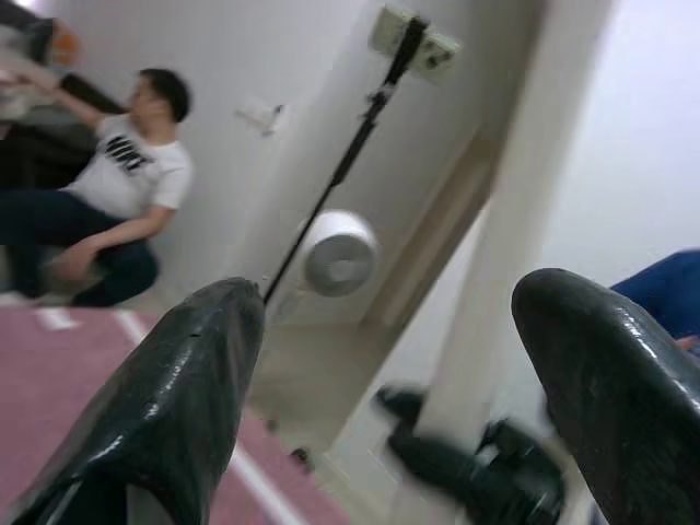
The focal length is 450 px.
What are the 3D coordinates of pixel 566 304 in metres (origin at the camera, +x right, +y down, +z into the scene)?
(0.038, 0.007, 0.079)

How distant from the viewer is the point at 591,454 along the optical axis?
7.1 centimetres

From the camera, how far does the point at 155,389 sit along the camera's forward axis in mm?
58

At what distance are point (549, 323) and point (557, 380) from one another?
0.01 m

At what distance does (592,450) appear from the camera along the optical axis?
71mm

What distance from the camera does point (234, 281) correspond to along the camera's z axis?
91 millimetres

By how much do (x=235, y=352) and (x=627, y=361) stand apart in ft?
0.20

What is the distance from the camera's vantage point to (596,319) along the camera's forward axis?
7.2 centimetres

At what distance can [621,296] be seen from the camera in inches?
3.00

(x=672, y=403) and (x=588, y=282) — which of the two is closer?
(x=672, y=403)

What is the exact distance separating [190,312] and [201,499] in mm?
28

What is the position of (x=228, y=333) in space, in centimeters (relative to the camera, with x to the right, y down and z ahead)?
(-2.1, 1.2, 7.5)

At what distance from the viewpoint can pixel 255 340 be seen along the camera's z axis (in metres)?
0.09

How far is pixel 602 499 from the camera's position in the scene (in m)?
0.07

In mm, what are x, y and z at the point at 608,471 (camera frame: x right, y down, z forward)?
(39, 32, 67)

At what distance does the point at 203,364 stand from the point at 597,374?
0.199 ft

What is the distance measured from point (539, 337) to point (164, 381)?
0.219 feet

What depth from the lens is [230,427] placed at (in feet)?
0.23

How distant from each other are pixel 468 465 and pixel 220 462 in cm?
18.4
